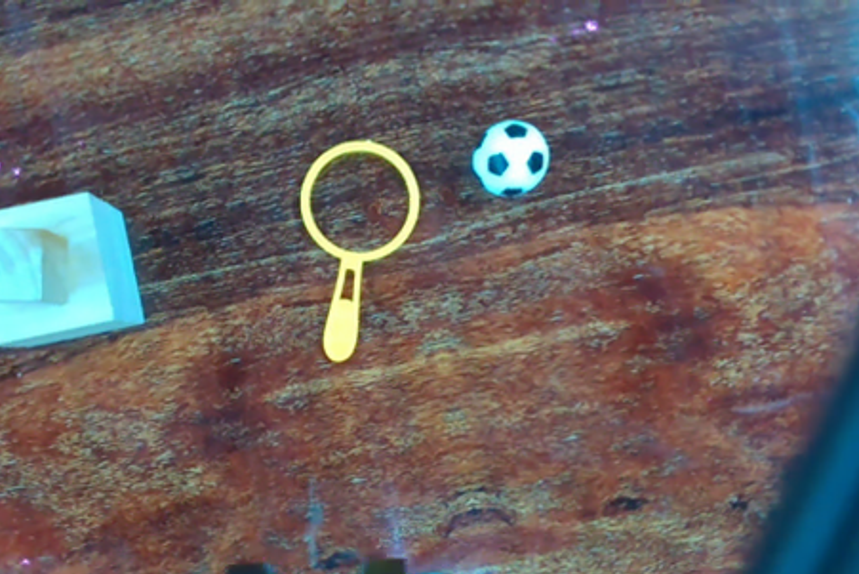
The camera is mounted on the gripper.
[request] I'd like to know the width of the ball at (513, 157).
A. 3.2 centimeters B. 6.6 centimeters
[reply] A
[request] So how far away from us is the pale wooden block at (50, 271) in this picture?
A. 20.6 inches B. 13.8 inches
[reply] B
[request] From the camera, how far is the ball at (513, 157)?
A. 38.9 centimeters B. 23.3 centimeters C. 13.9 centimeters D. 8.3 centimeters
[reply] A
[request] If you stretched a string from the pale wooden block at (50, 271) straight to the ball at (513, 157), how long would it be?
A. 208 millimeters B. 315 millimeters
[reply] A
